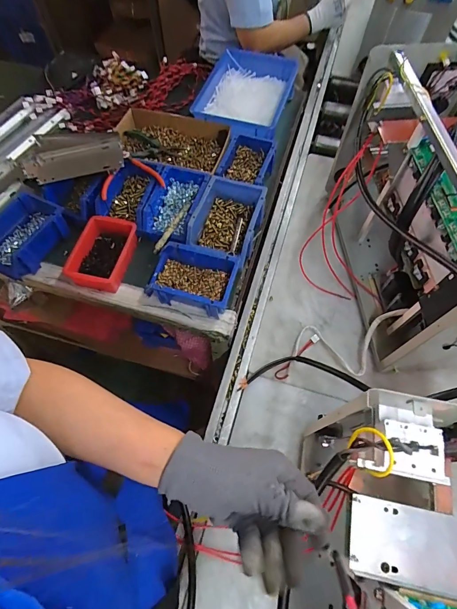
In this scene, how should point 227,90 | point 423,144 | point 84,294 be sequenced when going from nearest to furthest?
point 423,144 → point 84,294 → point 227,90

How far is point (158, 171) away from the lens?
0.716m

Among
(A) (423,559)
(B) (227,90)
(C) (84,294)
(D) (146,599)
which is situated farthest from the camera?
(B) (227,90)

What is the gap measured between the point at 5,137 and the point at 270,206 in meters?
0.651

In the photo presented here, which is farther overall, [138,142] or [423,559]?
[138,142]

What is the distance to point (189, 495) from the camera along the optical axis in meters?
0.297

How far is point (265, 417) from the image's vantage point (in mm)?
604

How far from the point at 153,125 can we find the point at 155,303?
45.9 cm

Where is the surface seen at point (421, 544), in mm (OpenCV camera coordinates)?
(179, 222, 319)

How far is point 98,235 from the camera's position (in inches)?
27.15

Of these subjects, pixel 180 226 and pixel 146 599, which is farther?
pixel 180 226

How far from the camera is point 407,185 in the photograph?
57.3 centimetres

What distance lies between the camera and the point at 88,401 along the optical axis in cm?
33.2

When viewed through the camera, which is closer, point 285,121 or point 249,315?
point 249,315

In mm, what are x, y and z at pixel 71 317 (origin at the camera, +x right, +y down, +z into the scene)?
(-471, 38, 1029)

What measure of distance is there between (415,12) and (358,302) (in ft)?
2.460

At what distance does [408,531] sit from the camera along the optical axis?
32.3 centimetres

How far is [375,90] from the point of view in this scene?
57.5 centimetres

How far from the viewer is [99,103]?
2.887 ft

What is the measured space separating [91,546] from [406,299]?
1.836ft

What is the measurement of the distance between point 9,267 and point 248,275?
0.462 meters

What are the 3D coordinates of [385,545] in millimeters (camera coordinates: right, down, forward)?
(145, 224, 319)

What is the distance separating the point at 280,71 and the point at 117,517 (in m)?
1.040
